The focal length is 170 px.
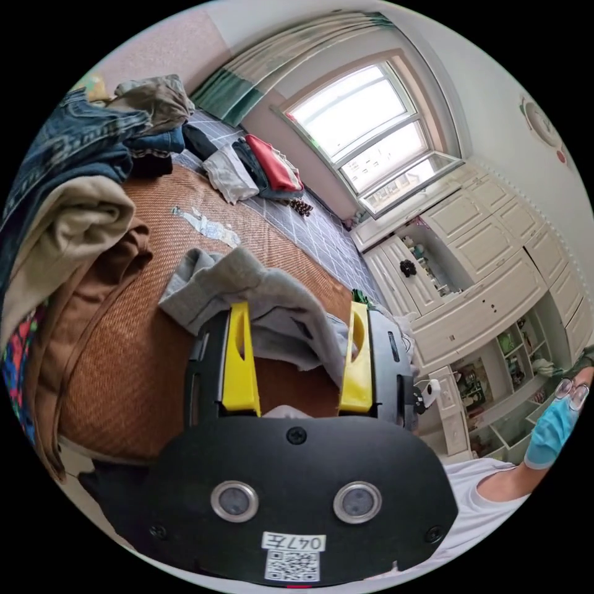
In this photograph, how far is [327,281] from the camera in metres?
1.002

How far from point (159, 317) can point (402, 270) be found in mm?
2413

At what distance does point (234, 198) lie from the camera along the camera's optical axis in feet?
1.891

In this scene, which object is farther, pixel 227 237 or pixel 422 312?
pixel 422 312

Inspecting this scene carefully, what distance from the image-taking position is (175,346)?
225 mm

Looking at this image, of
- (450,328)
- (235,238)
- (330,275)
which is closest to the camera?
(235,238)

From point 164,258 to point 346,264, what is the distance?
5.198 feet

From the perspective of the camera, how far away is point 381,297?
2.115 m

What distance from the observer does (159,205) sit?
0.300m

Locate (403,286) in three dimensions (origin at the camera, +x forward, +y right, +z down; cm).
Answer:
(196.5, 133.4, -18.6)

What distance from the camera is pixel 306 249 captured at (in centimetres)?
97.0

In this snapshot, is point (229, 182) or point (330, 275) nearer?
point (229, 182)

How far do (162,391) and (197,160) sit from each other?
0.821 metres

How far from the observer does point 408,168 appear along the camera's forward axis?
7.035ft

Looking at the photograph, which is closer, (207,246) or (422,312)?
(207,246)

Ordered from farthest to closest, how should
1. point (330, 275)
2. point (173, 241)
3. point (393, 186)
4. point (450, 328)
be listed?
point (393, 186)
point (450, 328)
point (330, 275)
point (173, 241)

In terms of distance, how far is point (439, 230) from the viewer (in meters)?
1.762

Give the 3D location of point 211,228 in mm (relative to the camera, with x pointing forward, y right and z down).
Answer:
(432, -246, -206)

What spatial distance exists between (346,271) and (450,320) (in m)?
1.331

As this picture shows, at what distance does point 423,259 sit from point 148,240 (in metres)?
2.798

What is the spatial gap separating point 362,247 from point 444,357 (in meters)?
1.867

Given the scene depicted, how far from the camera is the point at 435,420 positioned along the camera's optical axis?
1.454 m

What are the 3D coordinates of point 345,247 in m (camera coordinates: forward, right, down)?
(2.108, 0.601, -0.683)
